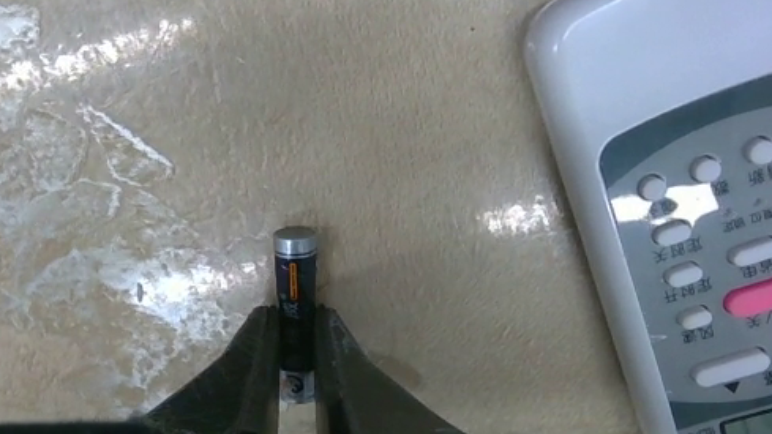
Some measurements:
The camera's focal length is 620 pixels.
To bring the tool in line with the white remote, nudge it right.
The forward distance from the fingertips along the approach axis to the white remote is 14 mm.
